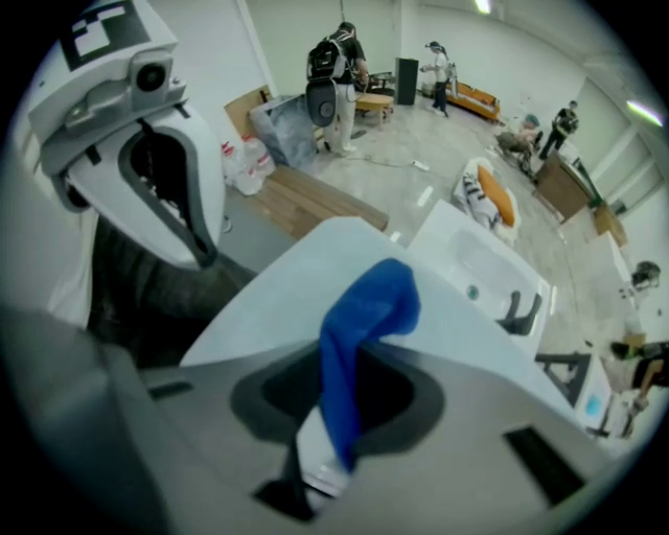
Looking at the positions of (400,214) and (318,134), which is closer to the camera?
(400,214)

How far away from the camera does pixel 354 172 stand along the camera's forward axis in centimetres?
167.5

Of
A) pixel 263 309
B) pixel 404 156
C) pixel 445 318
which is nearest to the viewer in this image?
pixel 445 318

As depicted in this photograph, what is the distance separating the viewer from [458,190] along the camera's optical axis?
99.3 centimetres

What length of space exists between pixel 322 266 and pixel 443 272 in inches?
19.70

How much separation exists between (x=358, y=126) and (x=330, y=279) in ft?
9.729

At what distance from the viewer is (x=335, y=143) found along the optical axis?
1738mm

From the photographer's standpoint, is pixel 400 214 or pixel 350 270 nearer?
pixel 350 270

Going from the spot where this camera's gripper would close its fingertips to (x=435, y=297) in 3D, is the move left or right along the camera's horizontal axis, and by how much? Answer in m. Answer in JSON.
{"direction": "right", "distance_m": 0.110}

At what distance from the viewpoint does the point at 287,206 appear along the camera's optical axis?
145.6 cm

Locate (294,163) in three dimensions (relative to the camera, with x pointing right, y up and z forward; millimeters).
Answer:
(-581, 1260, 1751)

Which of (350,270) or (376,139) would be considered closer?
(350,270)

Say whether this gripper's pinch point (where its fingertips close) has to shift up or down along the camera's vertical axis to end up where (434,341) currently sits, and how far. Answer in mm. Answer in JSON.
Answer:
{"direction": "down", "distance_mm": 27}

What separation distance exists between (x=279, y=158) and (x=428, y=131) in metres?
2.380

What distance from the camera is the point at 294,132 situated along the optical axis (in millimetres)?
1484

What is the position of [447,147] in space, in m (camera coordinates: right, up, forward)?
(1.597, 1.707, 1.736)

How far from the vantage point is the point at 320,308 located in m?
0.163

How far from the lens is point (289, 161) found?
5.533ft

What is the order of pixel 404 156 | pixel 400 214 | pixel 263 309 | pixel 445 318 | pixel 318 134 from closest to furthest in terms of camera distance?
pixel 445 318 < pixel 263 309 < pixel 400 214 < pixel 404 156 < pixel 318 134

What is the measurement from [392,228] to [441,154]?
1546 mm

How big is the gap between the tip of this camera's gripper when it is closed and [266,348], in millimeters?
98

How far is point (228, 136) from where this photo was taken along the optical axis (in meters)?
1.256

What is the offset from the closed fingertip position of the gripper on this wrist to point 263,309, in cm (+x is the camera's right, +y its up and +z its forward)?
(-8.3, -0.2, 6.3)

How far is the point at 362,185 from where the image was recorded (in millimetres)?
1592

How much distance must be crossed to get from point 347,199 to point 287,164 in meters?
1.006

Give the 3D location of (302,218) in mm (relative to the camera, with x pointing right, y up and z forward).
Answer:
(-342, 402, 1379)

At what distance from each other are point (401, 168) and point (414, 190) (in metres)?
0.377
